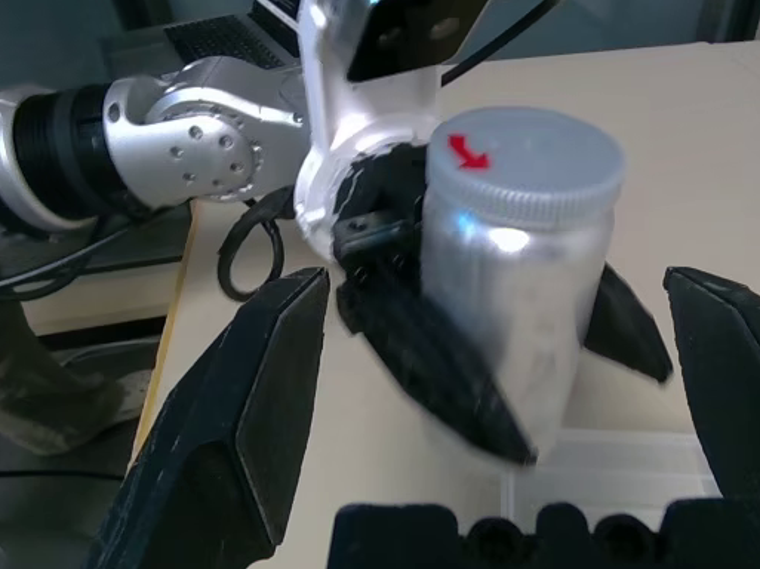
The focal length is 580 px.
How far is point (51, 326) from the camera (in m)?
1.214
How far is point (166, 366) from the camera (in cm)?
31.7
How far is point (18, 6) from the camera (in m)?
1.093
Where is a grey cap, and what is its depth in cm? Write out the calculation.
Location: (526, 166)
Edges: (429, 159), (622, 175)
Size in pixels = sqrt((622 - 429)^2 + (175 - 159)^2) = 194 px
Physical size ≈ 4.8 cm
Depth = focal length * physical size / size in pixels = 580 * 4.8 / 194 = 14.4 cm
